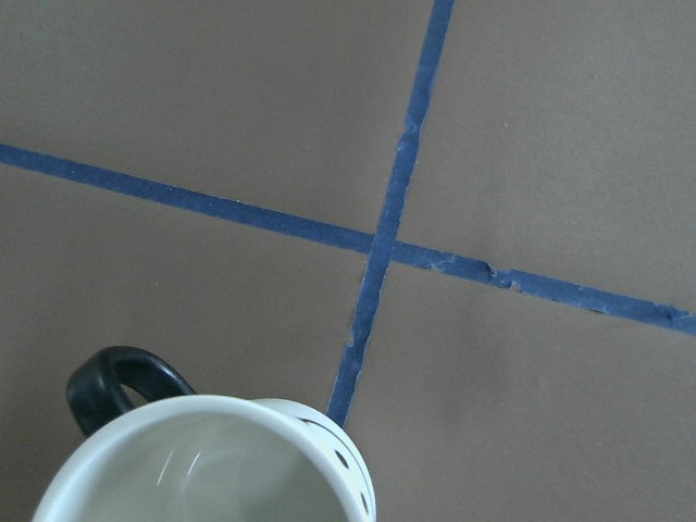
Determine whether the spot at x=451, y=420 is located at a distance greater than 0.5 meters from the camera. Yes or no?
no
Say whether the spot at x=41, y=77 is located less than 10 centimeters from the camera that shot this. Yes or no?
no
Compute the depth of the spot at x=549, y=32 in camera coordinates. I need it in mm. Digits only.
250
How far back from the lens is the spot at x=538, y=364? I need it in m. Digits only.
0.216
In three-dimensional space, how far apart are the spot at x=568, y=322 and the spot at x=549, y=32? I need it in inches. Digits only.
5.7
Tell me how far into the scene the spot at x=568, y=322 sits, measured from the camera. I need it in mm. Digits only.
219
